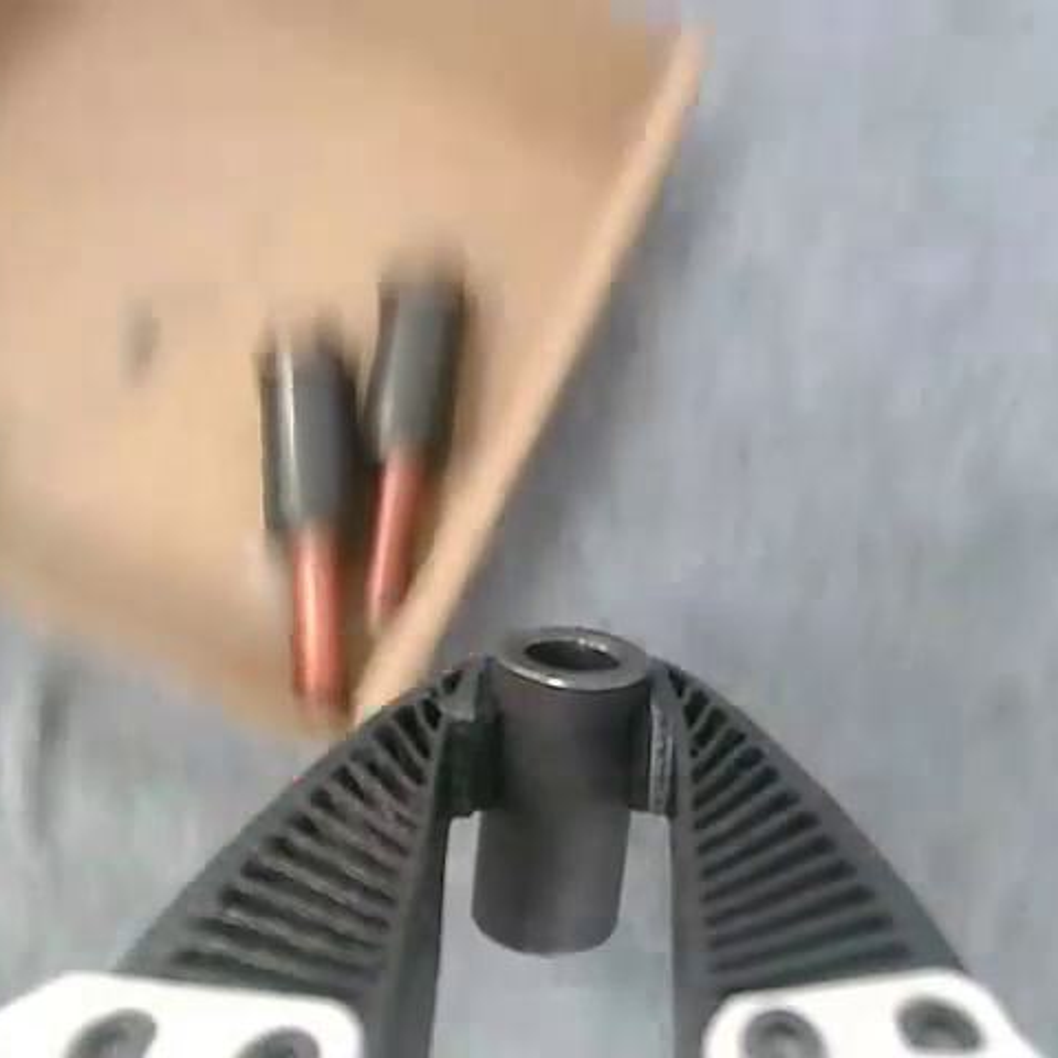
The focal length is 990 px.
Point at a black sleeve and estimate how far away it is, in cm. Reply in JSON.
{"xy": [556, 792], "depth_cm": 11.2}
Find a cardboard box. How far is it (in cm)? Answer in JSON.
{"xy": [104, 199], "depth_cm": 23.6}
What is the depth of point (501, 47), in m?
0.244
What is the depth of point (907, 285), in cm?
27.0
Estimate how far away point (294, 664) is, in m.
0.193
